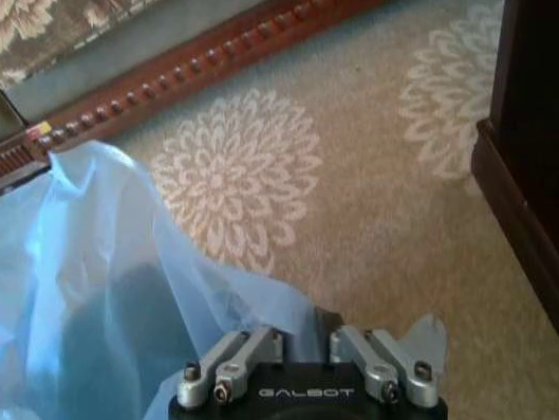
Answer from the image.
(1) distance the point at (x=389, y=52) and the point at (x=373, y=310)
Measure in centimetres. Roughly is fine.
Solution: About 44 centimetres, straight-line.
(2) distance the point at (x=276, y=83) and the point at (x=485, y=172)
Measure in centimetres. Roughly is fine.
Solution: About 48 centimetres, straight-line.
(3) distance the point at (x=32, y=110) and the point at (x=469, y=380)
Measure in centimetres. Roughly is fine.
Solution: About 89 centimetres, straight-line.
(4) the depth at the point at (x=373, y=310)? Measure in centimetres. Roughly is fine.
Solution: It's 47 centimetres away.
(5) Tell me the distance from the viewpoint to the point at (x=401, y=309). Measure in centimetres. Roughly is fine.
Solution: 46 centimetres.
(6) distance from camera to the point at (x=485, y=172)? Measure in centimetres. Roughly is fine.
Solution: I'd estimate 48 centimetres.
